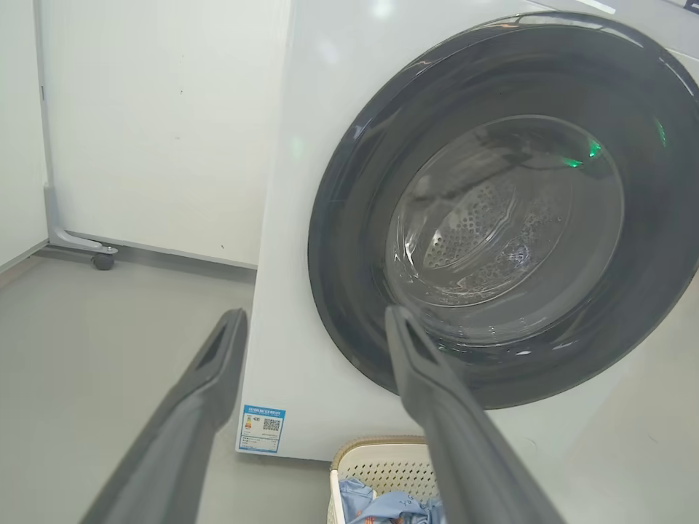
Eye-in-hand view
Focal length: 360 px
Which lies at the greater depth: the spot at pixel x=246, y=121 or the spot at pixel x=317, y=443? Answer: The spot at pixel x=246, y=121, I'd say.
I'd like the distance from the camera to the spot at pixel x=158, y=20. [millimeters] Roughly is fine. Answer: That's 725 millimetres.
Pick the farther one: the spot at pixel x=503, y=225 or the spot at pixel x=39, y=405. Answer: It would be the spot at pixel x=39, y=405.
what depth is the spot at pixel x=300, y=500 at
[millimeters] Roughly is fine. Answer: 531 millimetres or so.
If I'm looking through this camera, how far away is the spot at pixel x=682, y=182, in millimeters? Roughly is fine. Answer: 370 millimetres, roughly.
